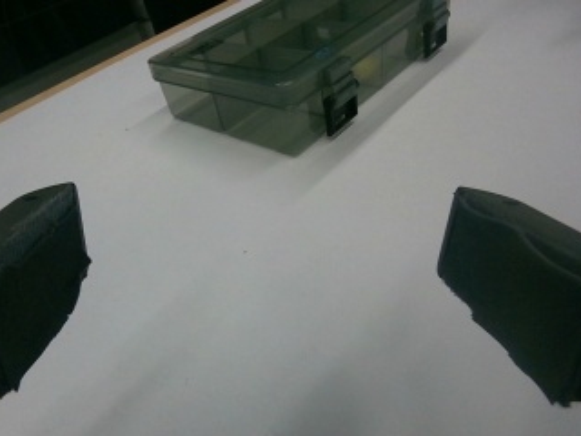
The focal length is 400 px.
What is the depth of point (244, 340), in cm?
15.1
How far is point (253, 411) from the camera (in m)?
0.130
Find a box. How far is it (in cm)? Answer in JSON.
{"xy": [269, 77], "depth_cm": 21.4}
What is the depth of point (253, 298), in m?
0.165
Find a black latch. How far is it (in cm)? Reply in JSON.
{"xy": [340, 100], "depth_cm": 22.4}
